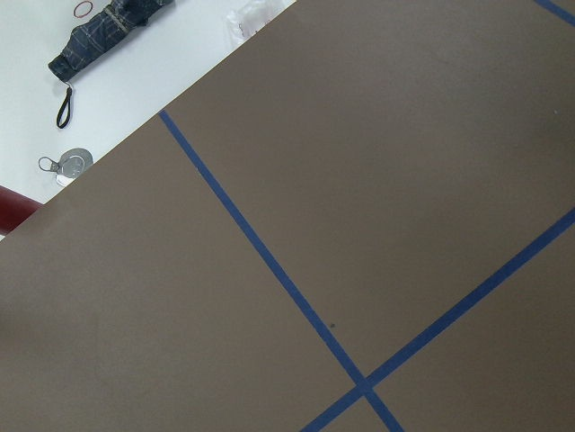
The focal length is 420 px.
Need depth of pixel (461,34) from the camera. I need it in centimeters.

46.3 cm.

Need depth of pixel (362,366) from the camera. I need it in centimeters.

38.5 cm.

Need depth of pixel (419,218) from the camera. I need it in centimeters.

41.3 cm.

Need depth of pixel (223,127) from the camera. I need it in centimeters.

50.4 cm.

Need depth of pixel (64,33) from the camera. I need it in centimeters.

78.3 cm.

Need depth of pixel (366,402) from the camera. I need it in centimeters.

37.5 cm.

